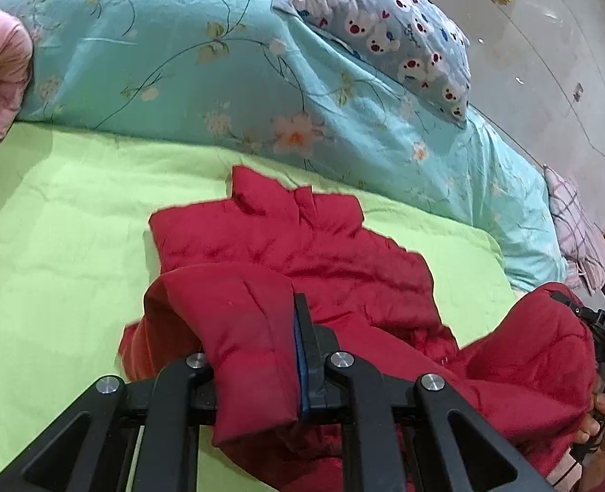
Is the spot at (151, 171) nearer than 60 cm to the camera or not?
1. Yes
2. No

1. Yes

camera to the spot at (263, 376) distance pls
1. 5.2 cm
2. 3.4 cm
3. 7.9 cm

3. 7.9 cm

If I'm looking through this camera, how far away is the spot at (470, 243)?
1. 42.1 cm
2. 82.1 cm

2. 82.1 cm

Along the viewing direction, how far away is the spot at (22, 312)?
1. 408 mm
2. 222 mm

2. 222 mm

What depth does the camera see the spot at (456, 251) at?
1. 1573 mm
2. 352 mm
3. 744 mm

3. 744 mm

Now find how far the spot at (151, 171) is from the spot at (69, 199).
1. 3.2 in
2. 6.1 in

2. 6.1 in

